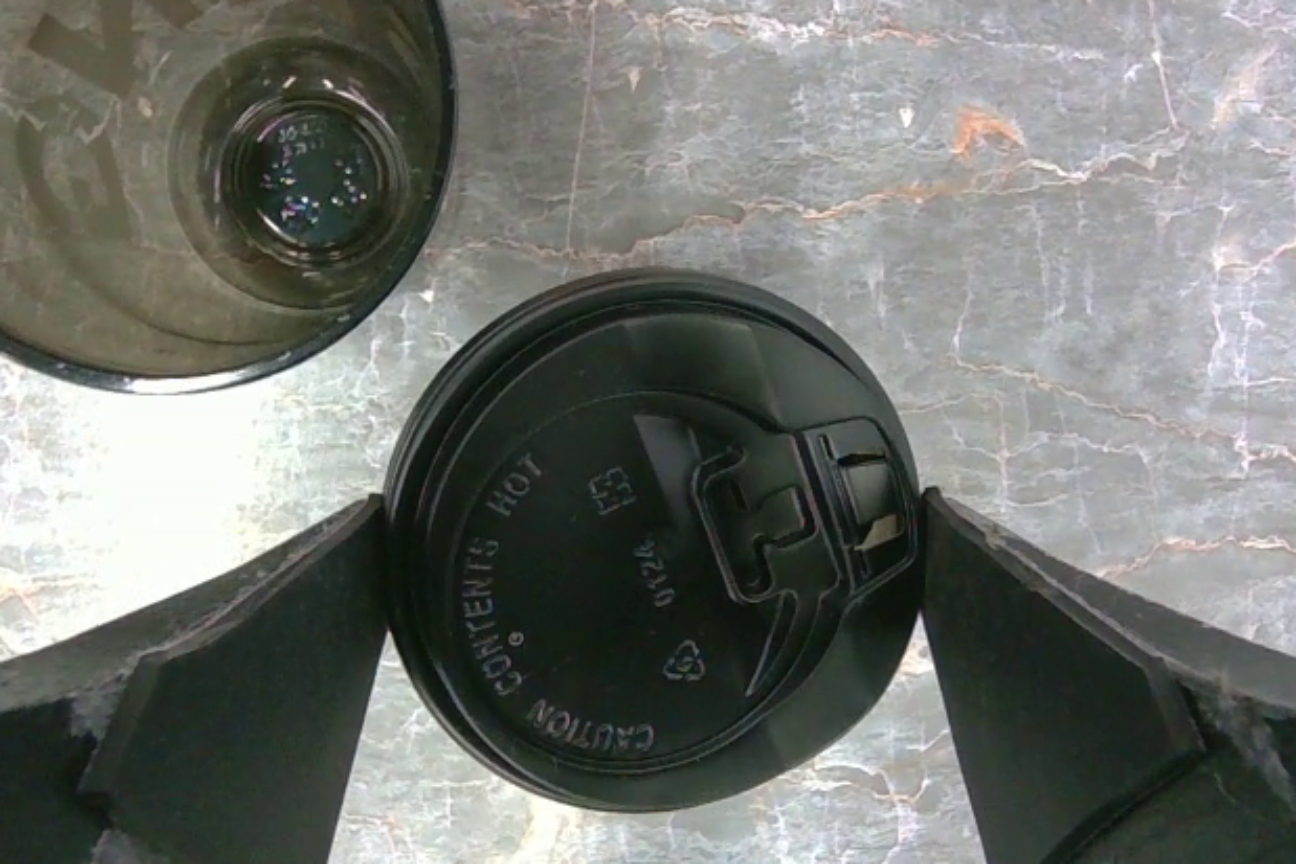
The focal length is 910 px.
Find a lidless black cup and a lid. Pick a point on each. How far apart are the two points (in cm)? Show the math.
Lidless black cup: pixel (135, 93), depth ≈ 18.8 cm
Lid: pixel (658, 536), depth ≈ 13.7 cm
Gap in the image plane ≈ 14.0 cm
Depth gap = 18.8 − 13.7 = 5.1 cm
Straight-line distance = √(gap in the image plane² + depth gap²) = √(14.0² + 5.1²) = 14.9 cm
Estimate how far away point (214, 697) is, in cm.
8.9
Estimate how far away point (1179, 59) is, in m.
0.247
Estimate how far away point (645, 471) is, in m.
0.136
